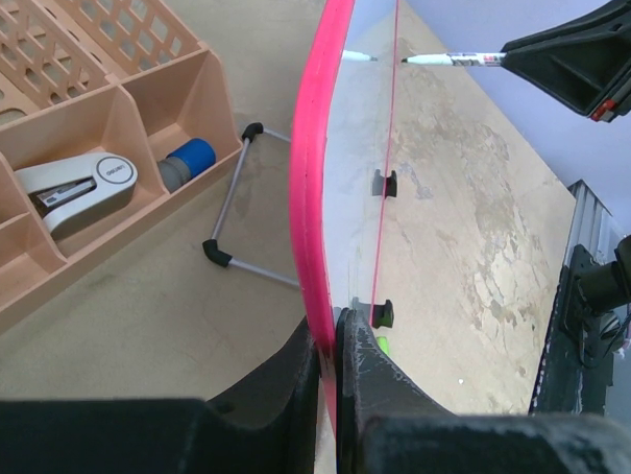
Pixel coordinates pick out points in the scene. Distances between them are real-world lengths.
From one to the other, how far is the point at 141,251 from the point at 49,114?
0.112m

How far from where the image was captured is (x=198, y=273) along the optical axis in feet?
1.151

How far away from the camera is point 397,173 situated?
0.540 m

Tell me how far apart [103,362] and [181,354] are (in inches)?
1.87

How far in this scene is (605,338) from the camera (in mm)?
602

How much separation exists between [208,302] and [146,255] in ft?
0.181

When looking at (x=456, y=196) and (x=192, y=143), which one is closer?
(x=192, y=143)

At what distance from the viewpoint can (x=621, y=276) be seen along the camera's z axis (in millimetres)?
566

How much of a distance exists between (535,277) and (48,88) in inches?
23.14

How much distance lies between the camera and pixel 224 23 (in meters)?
0.494

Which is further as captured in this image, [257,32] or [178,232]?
[257,32]

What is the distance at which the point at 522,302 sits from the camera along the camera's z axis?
559 mm

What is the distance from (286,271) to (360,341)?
0.930 feet

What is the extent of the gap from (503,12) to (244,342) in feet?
2.340

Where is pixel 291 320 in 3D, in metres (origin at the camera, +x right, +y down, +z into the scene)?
(-0.019, 0.068, 0.372)

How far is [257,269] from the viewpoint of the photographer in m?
0.374

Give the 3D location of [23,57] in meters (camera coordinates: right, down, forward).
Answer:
(-0.193, -0.119, 0.320)

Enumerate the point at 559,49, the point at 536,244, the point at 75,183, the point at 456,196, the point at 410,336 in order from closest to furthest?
the point at 75,183 → the point at 559,49 → the point at 410,336 → the point at 456,196 → the point at 536,244

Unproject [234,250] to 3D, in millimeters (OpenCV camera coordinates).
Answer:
(-65, 11, 375)

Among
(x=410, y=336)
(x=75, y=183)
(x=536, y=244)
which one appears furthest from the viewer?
(x=536, y=244)

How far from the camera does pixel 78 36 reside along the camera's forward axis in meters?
0.388

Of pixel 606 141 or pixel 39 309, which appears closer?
pixel 39 309

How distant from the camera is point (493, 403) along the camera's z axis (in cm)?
45.2
